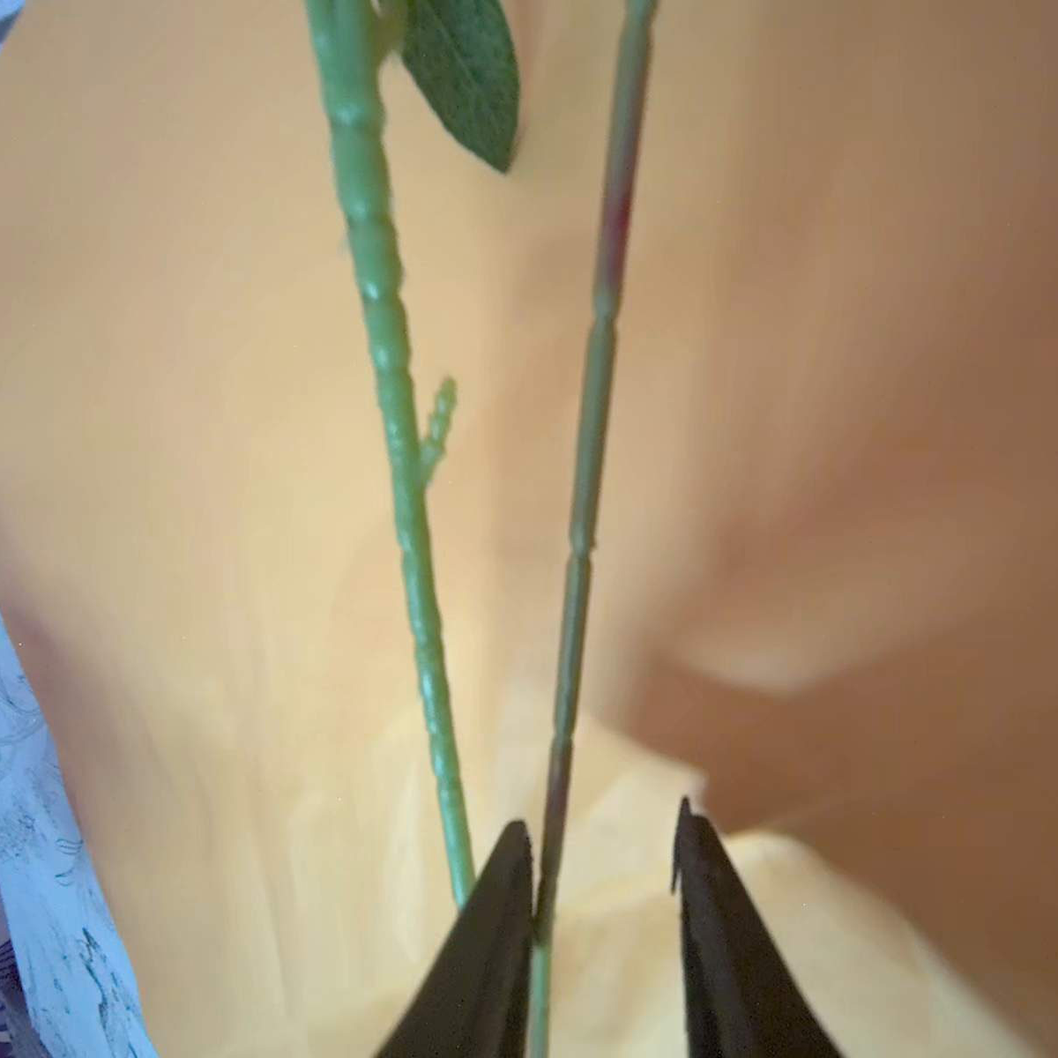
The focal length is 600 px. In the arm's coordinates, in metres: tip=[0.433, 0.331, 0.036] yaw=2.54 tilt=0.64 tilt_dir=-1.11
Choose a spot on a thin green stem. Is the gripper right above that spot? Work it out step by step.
Thin green stem: pixel (568, 655)
Where the gripper would land: (650, 791)
Gap right in the image ≈ -0.018 m
Gap up in the image ≈ 0.021 m
Image right, in the arm's axes = (cos(yaw), sin(yaw)) = (cos(2.54), sin(2.54)) = (-0.824, 0.566)
Image up, in the arm's axes = (-sin(yaw), cos(yaw)) = (-0.566, -0.824)
Move = gap right · image right + gap up · image up = -0.018 · (-0.824, 0.566) + 0.021 · (-0.566, -0.824) = (0.003, -0.027) m
Target = tip + move = (0.433, 0.331) + (0.003, -0.027) = (0.436, 0.304) m
Length of the move = √(0.003² + (-0.027)²) = 0.027 m
Lined up (within 0.02 m)? 0.027 ≥ 0.02, so no
